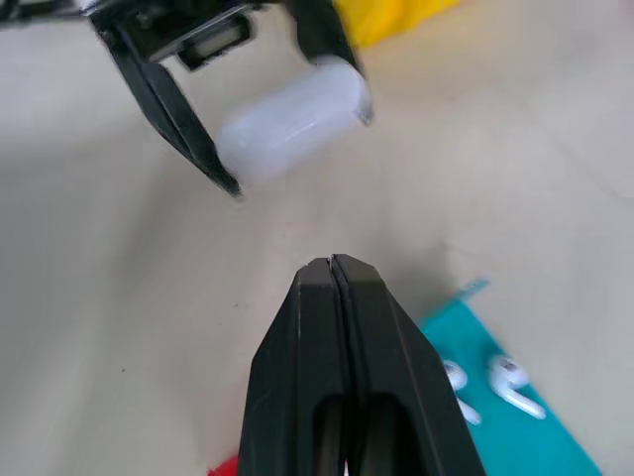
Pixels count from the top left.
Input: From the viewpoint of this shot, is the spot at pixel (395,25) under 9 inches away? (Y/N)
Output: N
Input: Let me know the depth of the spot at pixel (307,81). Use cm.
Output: about 12.9 centimetres
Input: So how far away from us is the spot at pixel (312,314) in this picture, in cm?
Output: about 6.8 centimetres
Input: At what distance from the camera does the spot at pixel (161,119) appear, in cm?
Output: about 13.8 centimetres
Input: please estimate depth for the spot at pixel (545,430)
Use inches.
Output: about 7.3 inches
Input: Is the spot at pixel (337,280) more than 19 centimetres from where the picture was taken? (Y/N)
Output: N
